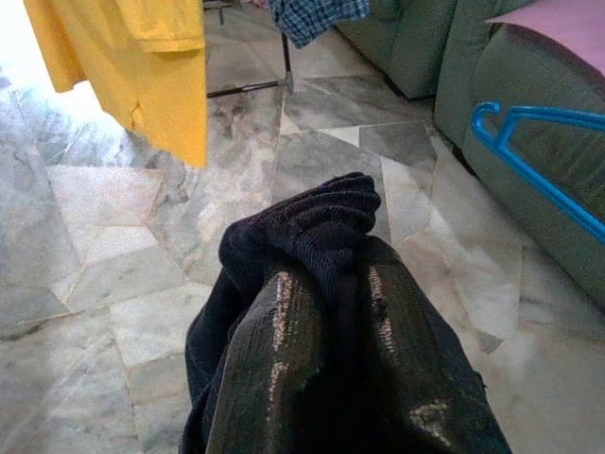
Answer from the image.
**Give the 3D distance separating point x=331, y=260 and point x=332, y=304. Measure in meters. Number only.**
0.008

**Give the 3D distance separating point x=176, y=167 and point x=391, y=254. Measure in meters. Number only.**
1.068

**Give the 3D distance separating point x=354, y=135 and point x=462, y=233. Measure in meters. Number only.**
0.447

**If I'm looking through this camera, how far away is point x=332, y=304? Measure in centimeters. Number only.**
6.9

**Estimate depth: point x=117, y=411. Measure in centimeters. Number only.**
68.1

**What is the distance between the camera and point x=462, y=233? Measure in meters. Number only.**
0.956

